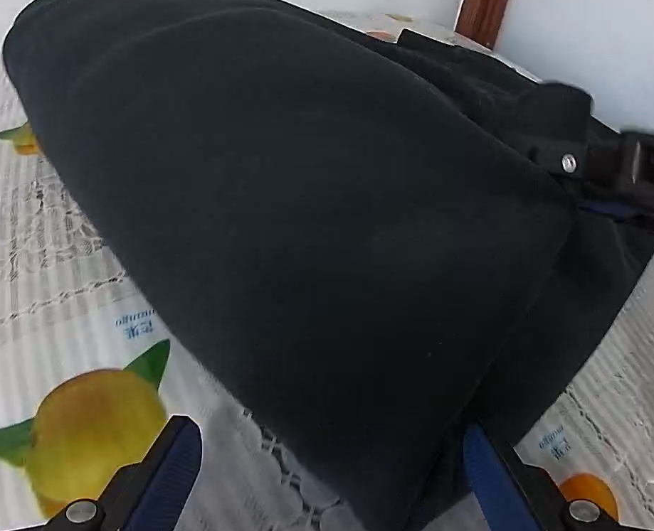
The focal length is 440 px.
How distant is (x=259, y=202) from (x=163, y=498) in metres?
0.084

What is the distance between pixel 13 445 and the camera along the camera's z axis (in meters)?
0.105

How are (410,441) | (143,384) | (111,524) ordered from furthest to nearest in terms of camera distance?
(143,384) > (410,441) > (111,524)

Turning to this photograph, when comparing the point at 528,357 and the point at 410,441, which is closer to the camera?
the point at 410,441

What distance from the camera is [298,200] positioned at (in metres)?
0.126

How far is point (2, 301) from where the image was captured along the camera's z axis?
14.2cm

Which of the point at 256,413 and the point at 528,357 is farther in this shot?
the point at 528,357

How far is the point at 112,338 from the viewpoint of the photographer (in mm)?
141

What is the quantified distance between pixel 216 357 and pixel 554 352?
0.436 feet

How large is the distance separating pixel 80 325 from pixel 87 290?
17 mm

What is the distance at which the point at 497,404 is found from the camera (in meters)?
0.140

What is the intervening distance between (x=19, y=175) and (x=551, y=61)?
714 millimetres

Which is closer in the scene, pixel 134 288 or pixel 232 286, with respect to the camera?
pixel 232 286

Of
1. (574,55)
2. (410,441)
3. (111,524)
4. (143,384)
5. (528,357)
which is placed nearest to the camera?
(111,524)

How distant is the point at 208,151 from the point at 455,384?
102 mm

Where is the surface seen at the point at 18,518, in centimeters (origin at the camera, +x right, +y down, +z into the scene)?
(-9.1, 7.1, 8.8)

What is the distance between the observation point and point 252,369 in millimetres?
120

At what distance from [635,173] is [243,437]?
0.139 m

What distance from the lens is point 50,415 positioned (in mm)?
116

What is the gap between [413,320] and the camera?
115 millimetres

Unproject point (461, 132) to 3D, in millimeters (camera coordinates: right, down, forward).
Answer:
(43, -43, 133)

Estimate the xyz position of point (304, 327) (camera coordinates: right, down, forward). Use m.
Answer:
(-0.006, 0.017, 0.117)

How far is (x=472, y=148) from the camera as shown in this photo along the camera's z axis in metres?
0.131
